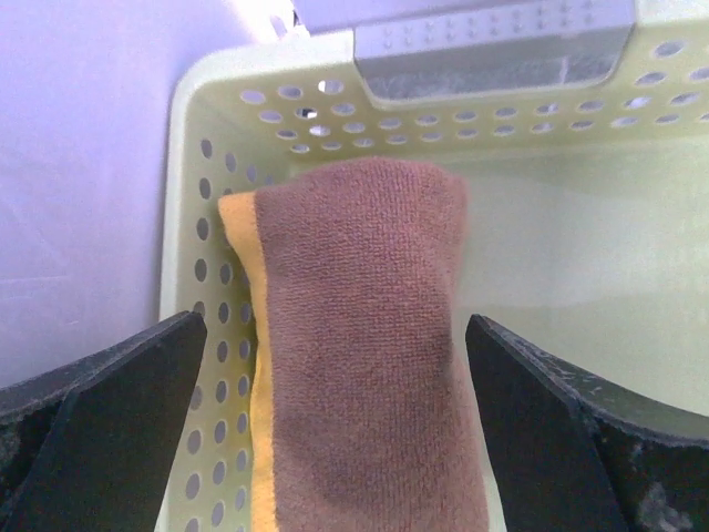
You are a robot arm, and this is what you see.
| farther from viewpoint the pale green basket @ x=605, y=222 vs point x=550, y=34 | The pale green basket @ x=605, y=222 |
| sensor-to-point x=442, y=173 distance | 15.3 cm |
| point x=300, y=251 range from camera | 14.6 cm |
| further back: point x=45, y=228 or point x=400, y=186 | Point x=400, y=186 |
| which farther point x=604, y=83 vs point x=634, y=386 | Point x=634, y=386 |
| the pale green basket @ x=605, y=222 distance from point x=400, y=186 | 10.3 cm |
